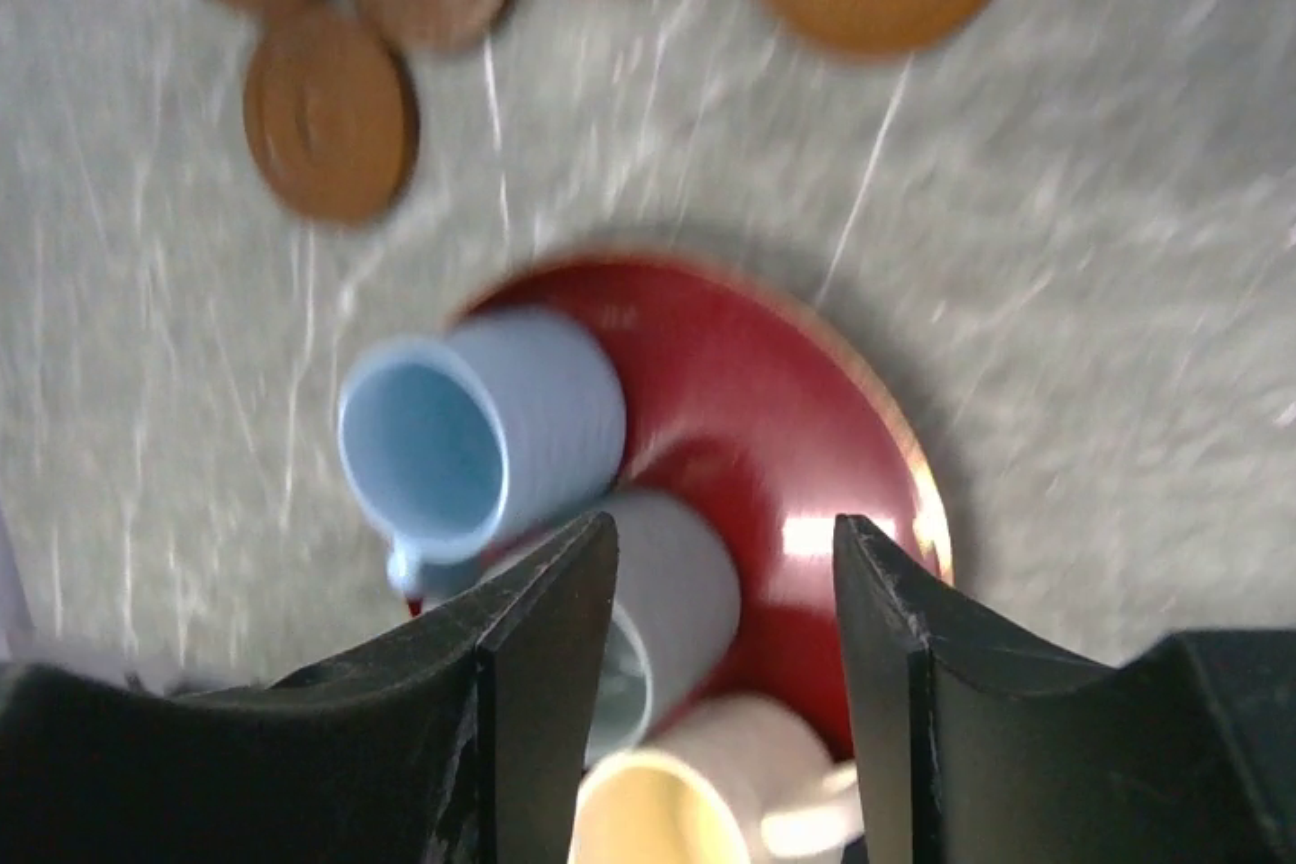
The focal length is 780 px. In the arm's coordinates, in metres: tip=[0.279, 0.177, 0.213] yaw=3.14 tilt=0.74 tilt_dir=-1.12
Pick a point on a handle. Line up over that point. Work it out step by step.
Handle: at (810, 827)
Spot straight below the gripper: (923, 375)
Gap right in the image ~ -0.019 m
Gap up in the image ~ -0.158 m
Image right, in the arm's axes = (cos(yaw), sin(yaw)) = (cos(3.14), sin(3.14)) = (-1.000, 0.002)
Image up, in the arm's axes = (-sin(yaw), cos(yaw)) = (-0.002, -1.000)
Move = gap right * image right + gap up * image up = -0.019 * (-1.000, 0.002) + (-0.158) * (-0.002, -1.000) = (0.019, 0.158) m
Target = tip + move = (0.279, 0.177) + (0.019, 0.158) = (0.298, 0.335) m
Length of the move = sqrt(0.019**2 + 0.158**2) = 0.159 m
Lined up already (within 0.02 m)? 0.159 >= 0.02, so no
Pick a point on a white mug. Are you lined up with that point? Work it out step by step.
White mug: at (731, 792)
Spot straight below the gripper: (923, 375)
Gap right in the image ~ -0.051 m
Gap up in the image ~ -0.153 m
Image right, in the arm's axes = (cos(yaw), sin(yaw)) = (cos(3.14), sin(3.14)) = (-1.000, 0.002)
Image up, in the arm's axes = (-sin(yaw), cos(yaw)) = (-0.002, -1.000)
Move = gap right * image right + gap up * image up = -0.051 * (-1.000, 0.002) + (-0.153) * (-0.002, -1.000) = (0.051, 0.153) m
Target = tip + move = (0.279, 0.177) + (0.051, 0.153) = (0.330, 0.330) m
Length of the move = sqrt(0.051**2 + 0.153**2) = 0.161 m
Lined up (within 0.02 m)? 0.161 >= 0.02, so no
